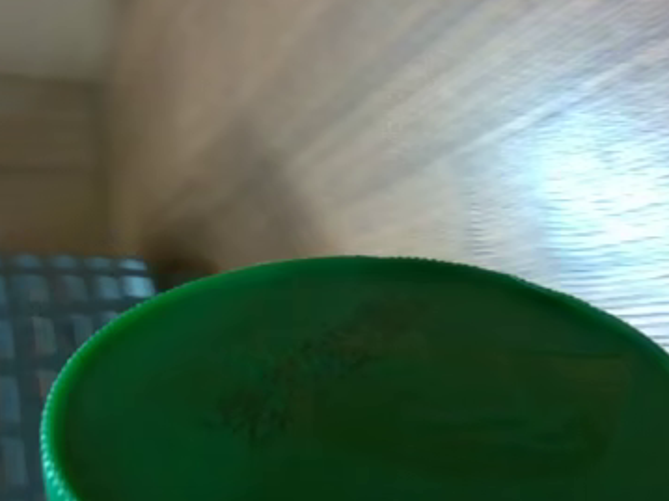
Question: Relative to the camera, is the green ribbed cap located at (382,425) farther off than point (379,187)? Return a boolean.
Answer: False

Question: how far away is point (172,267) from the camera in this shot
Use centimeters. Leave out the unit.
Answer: 51.8

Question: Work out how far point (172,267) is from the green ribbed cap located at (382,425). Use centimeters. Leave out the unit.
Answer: 47.4

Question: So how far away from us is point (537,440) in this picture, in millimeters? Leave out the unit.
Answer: 63

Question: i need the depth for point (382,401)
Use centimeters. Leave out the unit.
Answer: 6.9

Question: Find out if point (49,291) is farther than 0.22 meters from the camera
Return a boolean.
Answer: True

